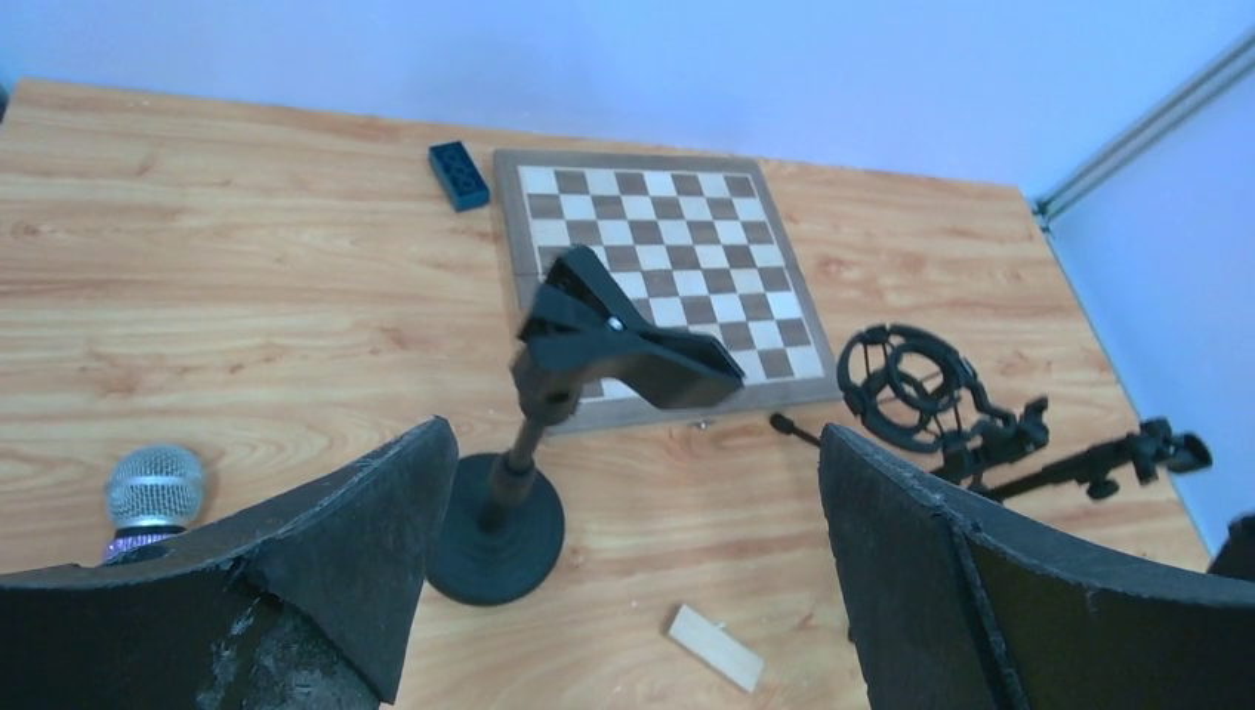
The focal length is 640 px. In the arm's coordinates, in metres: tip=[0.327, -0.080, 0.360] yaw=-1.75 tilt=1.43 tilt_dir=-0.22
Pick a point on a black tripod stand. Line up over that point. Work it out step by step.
Black tripod stand: at (589, 340)
Going straight down, the gripper lands at: (488, 634)
Gap right in the picture ~ -0.003 m
Gap up in the picture ~ 0.050 m
Picture right, in the arm's axes = (cos(yaw), sin(yaw)) = (cos(-1.75), sin(-1.75)) = (-0.178, -0.984)
Picture up, in the arm's axes = (-sin(yaw), cos(yaw)) = (0.984, -0.178)
Move = gap right * picture right + gap up * picture up = -0.003 * (-0.178, -0.984) + 0.050 * (0.984, -0.178) = (0.050, -0.006) m
Target = tip + move = (0.327, -0.080) + (0.050, -0.006) = (0.377, -0.086) m
Length of the move = sqrt(0.050**2 + (-0.006)**2) = 0.050 m
Lined up before the move (within 0.02 m)? 0.050 >= 0.02, so no
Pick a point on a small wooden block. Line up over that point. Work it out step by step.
Small wooden block: at (690, 632)
Going straight down, the gripper lands at: (488, 634)
Gap right in the picture ~ 0.144 m
Gap up in the picture ~ 0.006 m
Picture right, in the arm's axes = (cos(yaw), sin(yaw)) = (cos(-1.75), sin(-1.75)) = (-0.178, -0.984)
Picture up, in the arm's axes = (-sin(yaw), cos(yaw)) = (0.984, -0.178)
Move = gap right * picture right + gap up * picture up = 0.144 * (-0.178, -0.984) + 0.006 * (0.984, -0.178) = (-0.020, -0.143) m
Target = tip + move = (0.327, -0.080) + (-0.020, -0.143) = (0.307, -0.223) m
Length of the move = sqrt((-0.020)**2 + (-0.143)**2) = 0.144 m
Lined up before the move (within 0.02 m)? 0.144 >= 0.02, so no
